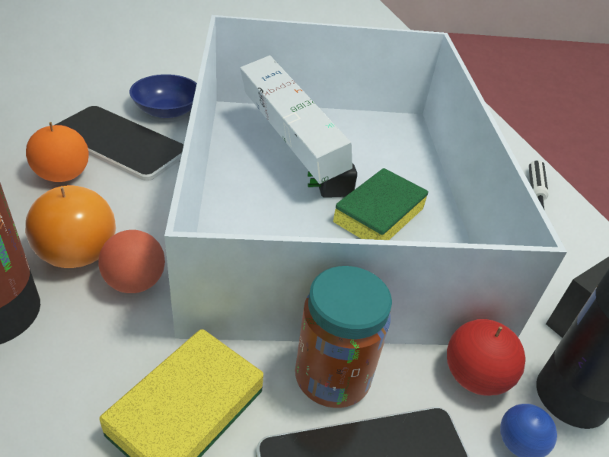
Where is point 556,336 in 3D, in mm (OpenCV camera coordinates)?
(234, 100, 517)

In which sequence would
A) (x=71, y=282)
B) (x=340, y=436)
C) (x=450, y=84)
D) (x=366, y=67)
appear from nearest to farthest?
(x=340, y=436), (x=71, y=282), (x=450, y=84), (x=366, y=67)

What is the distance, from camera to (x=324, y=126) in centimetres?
59.5

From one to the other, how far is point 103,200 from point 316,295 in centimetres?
24.1

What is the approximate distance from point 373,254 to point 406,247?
0.082 feet

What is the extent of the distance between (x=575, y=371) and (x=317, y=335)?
20.1cm

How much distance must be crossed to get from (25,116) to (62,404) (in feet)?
1.391

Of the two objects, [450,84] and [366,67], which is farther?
[366,67]

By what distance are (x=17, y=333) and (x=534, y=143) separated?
236.2 cm

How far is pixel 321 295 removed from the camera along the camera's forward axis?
1.279 ft

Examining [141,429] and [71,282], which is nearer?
[141,429]

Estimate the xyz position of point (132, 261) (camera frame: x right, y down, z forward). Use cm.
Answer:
(-14.5, 2.8, 47.2)

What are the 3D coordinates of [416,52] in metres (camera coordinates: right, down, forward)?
(0.147, -0.230, 0.729)

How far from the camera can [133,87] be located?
726 millimetres

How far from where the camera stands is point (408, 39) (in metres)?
0.717

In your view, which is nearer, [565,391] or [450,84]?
[565,391]

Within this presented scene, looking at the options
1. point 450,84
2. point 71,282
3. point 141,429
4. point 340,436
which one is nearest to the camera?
point 141,429

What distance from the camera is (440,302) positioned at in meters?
0.458

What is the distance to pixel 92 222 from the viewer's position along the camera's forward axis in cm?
48.9

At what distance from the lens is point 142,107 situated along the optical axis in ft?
2.289

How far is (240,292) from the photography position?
0.440 m

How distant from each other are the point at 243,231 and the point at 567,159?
2.144 m

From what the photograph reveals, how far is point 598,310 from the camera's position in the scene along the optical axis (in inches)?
15.43
